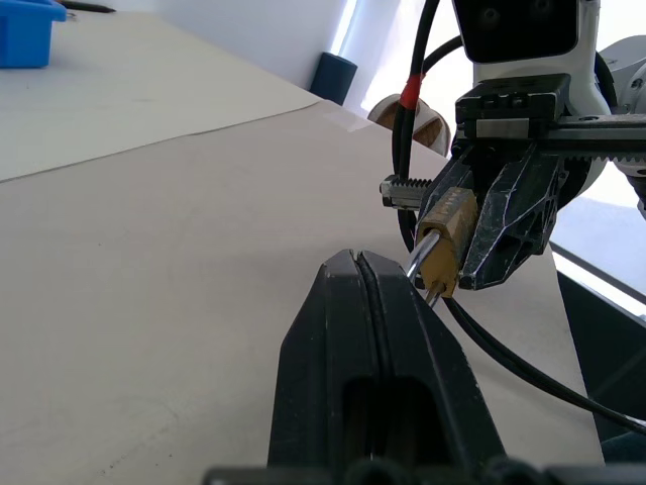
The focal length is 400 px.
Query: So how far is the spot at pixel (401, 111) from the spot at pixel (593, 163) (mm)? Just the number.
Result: 86
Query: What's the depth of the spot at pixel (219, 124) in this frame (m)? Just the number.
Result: 0.420
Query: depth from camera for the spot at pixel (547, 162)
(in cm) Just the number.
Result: 13.7
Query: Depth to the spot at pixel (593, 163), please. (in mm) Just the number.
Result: 164
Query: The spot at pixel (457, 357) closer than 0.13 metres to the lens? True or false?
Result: true
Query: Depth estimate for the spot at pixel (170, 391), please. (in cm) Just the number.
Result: 16.5
